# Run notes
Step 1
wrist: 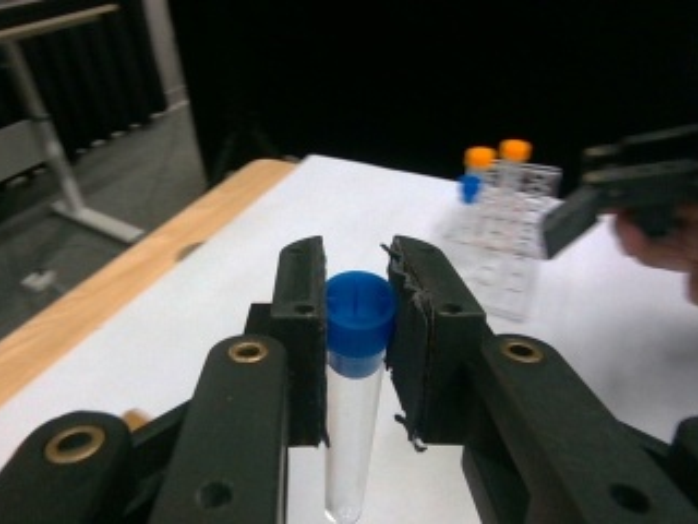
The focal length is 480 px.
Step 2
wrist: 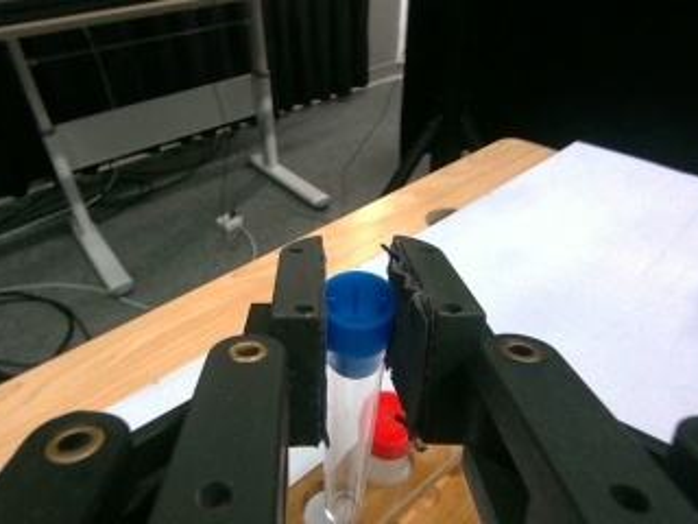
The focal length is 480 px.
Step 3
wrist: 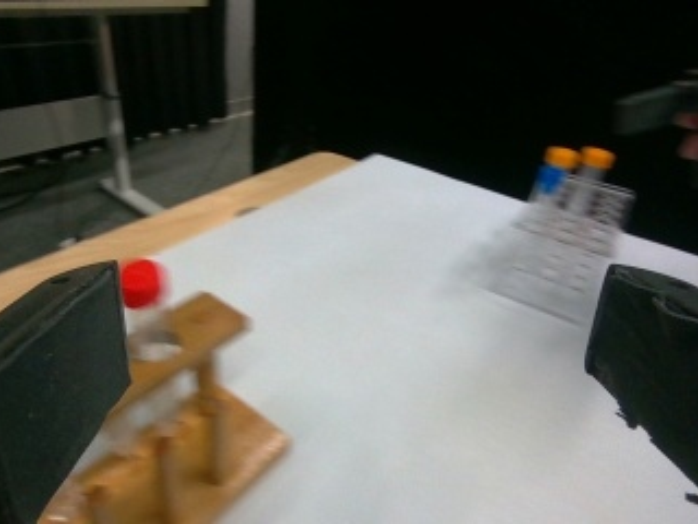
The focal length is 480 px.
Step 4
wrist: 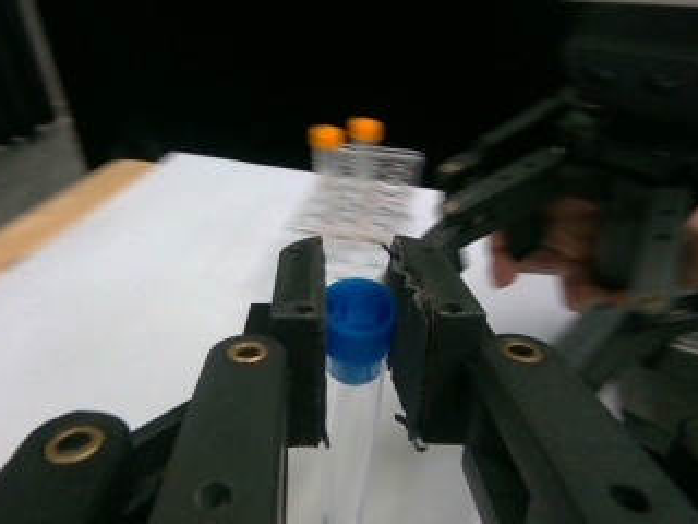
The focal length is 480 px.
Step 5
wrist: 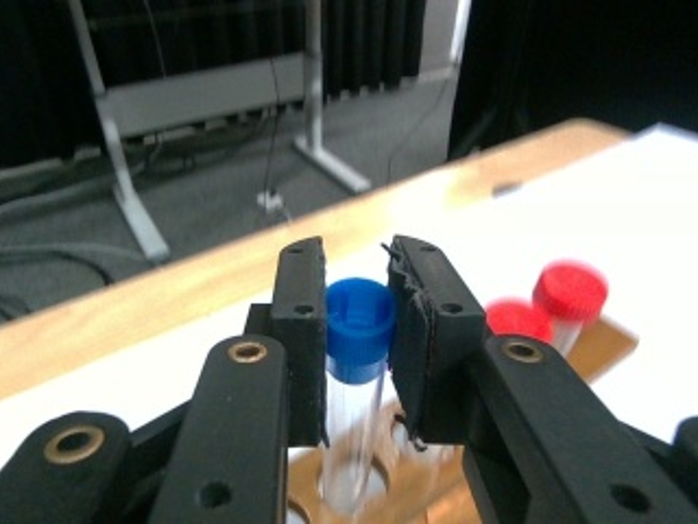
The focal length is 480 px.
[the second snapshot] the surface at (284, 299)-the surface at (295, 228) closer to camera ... The surface at (284, 299).
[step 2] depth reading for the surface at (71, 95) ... 158.8 cm.
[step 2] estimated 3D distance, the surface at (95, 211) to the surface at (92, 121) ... 40.8 cm.
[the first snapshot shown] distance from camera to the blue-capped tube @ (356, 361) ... 9.6 cm.
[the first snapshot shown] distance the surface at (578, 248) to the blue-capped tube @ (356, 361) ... 47.6 cm.
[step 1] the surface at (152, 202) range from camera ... 183.9 cm.
